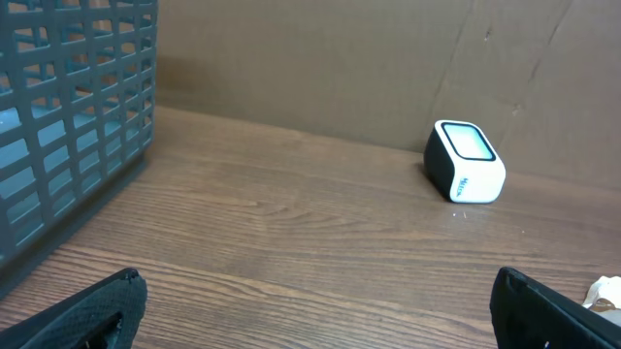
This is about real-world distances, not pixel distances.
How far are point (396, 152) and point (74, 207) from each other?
49.6 cm

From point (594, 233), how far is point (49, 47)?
0.669m

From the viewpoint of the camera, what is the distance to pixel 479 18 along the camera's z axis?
19.65 inches

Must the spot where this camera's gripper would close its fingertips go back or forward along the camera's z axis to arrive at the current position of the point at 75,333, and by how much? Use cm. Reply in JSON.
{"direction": "back", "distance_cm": 2.5}

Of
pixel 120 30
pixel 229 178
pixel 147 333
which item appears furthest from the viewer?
pixel 229 178

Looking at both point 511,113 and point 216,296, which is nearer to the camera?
point 216,296

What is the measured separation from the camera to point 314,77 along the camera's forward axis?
22.71 inches

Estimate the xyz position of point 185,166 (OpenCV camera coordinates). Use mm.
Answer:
(-181, -13, 450)

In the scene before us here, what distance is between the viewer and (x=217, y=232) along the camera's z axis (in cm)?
34.4

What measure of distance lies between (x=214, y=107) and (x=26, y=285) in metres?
0.437

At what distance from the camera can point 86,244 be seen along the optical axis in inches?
11.87

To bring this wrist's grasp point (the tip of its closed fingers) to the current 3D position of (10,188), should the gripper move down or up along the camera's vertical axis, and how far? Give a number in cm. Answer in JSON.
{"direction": "up", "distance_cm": 2.5}

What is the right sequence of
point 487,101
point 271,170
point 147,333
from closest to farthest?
point 147,333, point 271,170, point 487,101

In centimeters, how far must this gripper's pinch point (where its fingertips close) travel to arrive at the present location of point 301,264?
23.6

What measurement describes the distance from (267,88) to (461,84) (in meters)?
0.351

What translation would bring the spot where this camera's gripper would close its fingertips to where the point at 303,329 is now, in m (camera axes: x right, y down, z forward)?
(-0.007, 0.094, 0.166)

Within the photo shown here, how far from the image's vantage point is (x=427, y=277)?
1.091 ft

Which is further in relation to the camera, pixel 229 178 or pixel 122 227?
pixel 229 178

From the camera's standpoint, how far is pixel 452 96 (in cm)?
56.3

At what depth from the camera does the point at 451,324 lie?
11.32 inches

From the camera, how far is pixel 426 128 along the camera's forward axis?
59.7 cm

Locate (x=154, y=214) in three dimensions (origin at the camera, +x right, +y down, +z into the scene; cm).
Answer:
(-17.7, 4.4, 35.2)

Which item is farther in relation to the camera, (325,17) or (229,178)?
(325,17)

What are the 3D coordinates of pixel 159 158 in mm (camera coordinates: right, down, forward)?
(-223, -25, 457)

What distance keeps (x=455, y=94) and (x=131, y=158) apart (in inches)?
20.56

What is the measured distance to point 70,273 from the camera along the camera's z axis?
0.892 feet

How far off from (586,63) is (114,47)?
0.677 m
